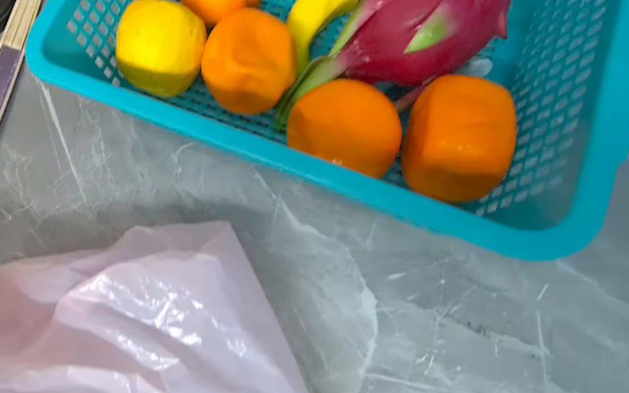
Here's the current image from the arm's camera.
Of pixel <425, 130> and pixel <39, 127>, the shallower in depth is pixel <425, 130>.
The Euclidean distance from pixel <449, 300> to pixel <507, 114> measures 0.118m.
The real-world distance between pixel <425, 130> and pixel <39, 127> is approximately 0.320m.
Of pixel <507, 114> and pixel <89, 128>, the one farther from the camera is pixel <89, 128>.
